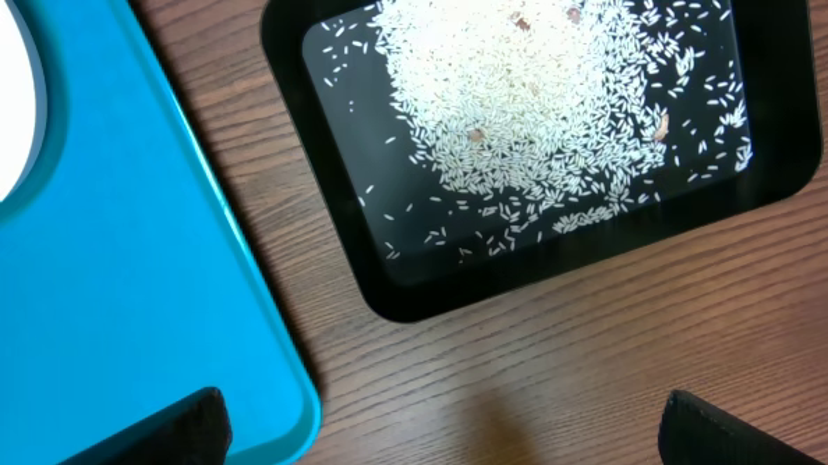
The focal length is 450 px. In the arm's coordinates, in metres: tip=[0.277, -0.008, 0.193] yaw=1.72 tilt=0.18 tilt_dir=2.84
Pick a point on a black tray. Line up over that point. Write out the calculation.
Black tray: at (413, 287)
Spot straight below the gripper: (418, 221)
Error right in the image ≈ -0.004 m
Error up in the image ≈ -0.044 m
Image right, in the arm's axes = (cos(yaw), sin(yaw)) = (cos(1.72), sin(1.72)) = (-0.149, 0.989)
Image up, in the arm's axes = (-sin(yaw), cos(yaw)) = (-0.989, -0.149)
Move = error right × image right + error up × image up = -0.004 × (-0.149, 0.989) + (-0.044) × (-0.989, -0.149) = (0.044, 0.003) m
Goal = tip + move = (0.277, -0.008) + (0.044, 0.003) = (0.321, -0.005) m
Distance to move = √(0.044² + 0.003²) = 0.044 m
Already lined up (within 0.02 m)? 0.044 ≥ 0.02, so no
